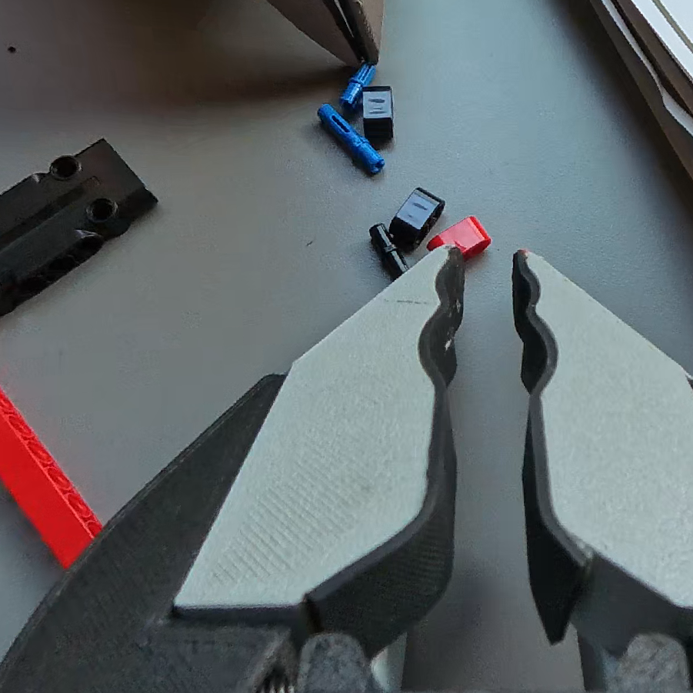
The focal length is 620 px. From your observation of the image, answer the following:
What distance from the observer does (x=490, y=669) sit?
0.136m

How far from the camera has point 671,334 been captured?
147 millimetres

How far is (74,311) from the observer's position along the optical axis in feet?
0.580

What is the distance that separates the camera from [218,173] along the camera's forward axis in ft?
0.595

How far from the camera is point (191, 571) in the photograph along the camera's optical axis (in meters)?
0.074

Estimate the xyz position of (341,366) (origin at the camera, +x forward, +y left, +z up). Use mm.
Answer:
(101, -1, -3)

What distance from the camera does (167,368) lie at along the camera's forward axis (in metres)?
0.168

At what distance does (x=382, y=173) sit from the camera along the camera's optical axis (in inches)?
6.82

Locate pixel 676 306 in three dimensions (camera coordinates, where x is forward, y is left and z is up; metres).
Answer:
(0.148, -0.088, 0.011)

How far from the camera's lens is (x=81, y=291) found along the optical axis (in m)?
0.178

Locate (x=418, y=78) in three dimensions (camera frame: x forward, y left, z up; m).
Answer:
(0.179, -0.023, 0.080)

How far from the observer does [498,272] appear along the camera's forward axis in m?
0.160
